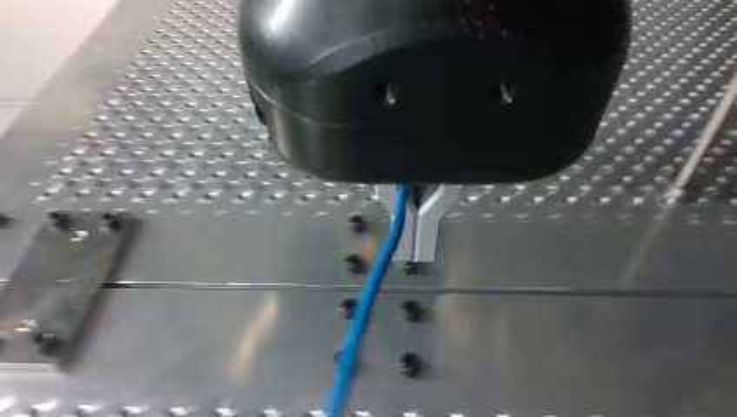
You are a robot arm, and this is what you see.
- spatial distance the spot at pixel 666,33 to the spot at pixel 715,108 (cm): 12.1
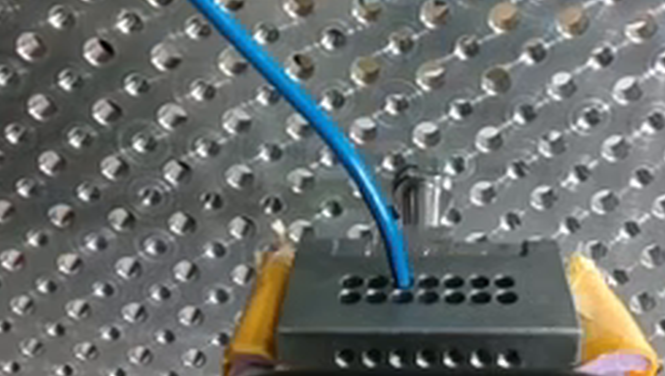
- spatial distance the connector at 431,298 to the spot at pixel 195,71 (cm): 15.2
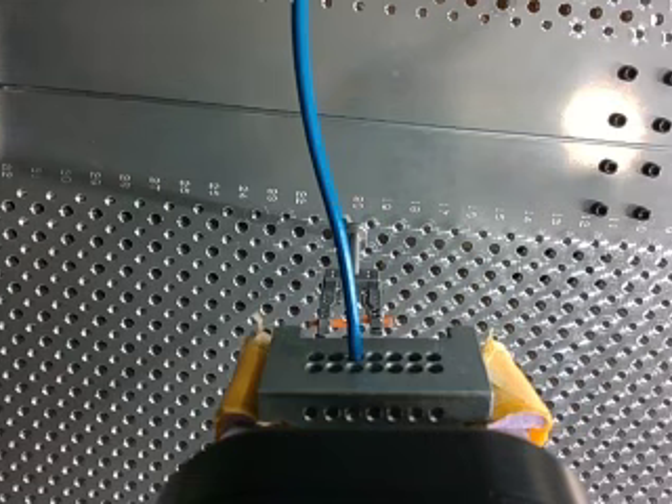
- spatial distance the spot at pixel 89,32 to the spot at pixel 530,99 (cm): 28.8
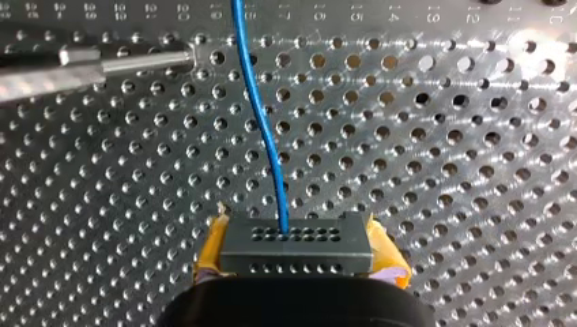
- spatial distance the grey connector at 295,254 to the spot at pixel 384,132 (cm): 15.1
